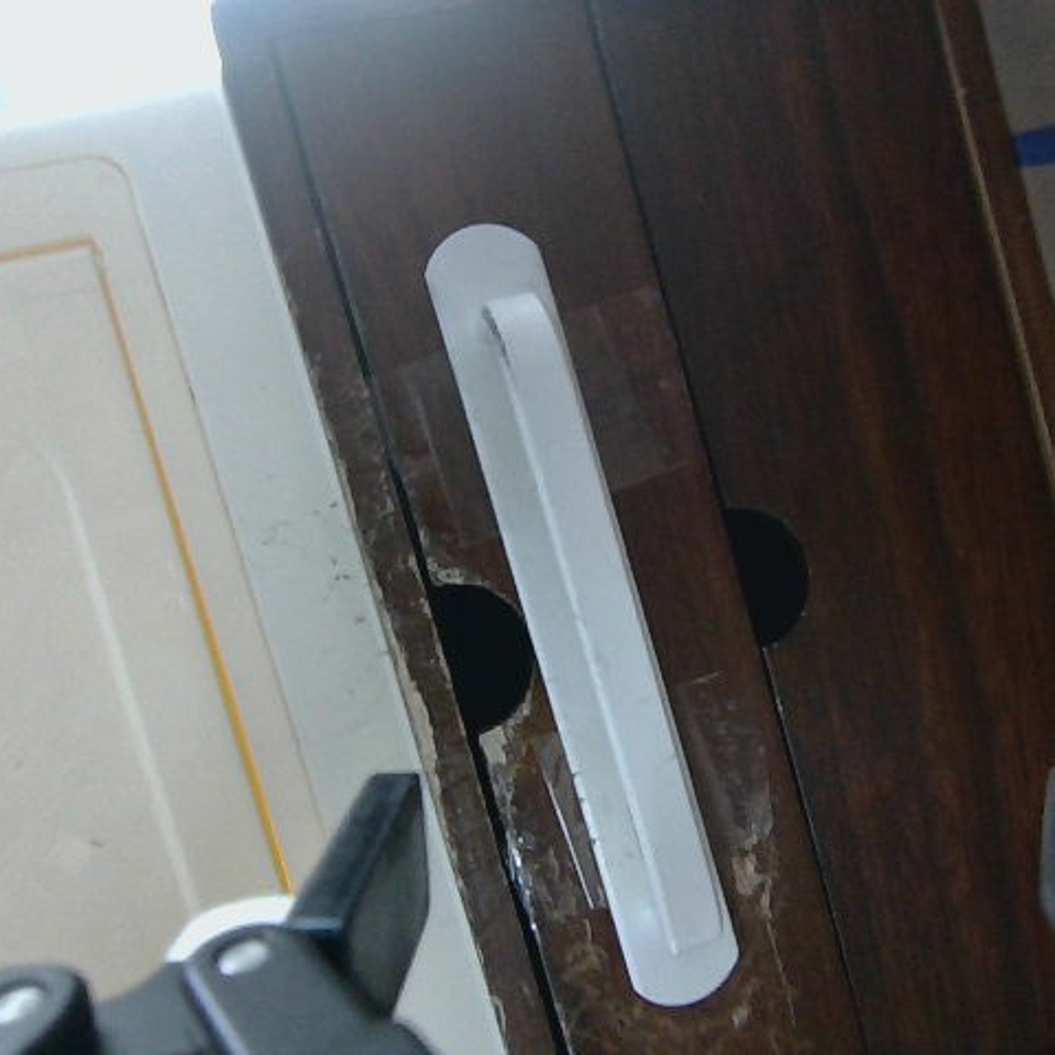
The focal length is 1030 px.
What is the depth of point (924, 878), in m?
0.290
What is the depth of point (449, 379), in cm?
25.6
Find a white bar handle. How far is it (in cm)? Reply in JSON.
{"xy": [486, 275], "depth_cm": 25.5}
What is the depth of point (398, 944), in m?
0.129
